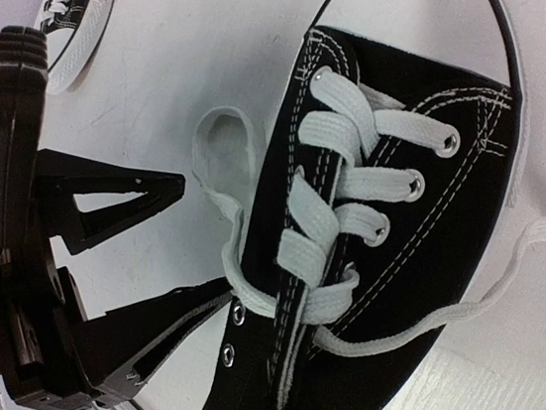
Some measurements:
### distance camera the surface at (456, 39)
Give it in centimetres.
12.1 cm

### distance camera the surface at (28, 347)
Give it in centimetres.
8.9 cm

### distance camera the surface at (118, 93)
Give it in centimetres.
24.5 cm

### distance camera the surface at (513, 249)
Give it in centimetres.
11.0 cm

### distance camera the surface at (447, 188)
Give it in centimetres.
8.4 cm

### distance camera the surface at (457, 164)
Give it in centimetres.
8.3 cm

